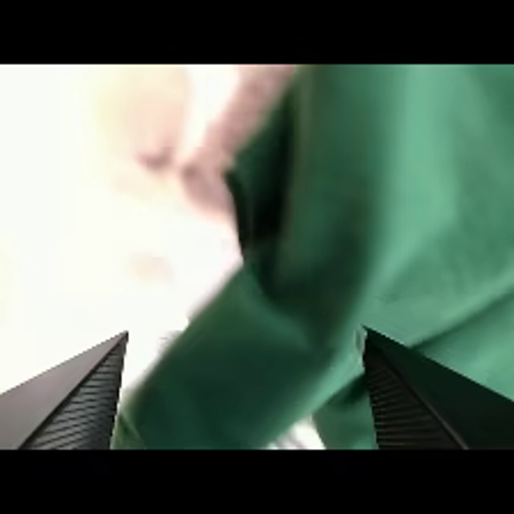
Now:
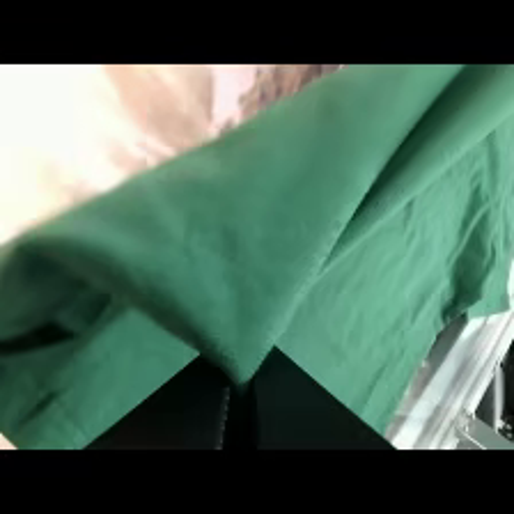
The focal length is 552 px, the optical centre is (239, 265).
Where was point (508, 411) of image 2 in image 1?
out of view
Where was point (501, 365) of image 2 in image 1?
out of view
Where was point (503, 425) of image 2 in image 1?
out of view
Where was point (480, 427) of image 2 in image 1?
out of view
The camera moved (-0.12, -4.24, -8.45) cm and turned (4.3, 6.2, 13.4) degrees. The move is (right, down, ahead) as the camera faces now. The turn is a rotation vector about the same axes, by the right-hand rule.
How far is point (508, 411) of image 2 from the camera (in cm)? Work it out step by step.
In image 1: out of view, so can't triangulate
Depth ~ 76.1 cm
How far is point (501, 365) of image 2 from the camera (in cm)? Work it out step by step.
In image 1: out of view, so can't triangulate
Depth ~ 71.5 cm
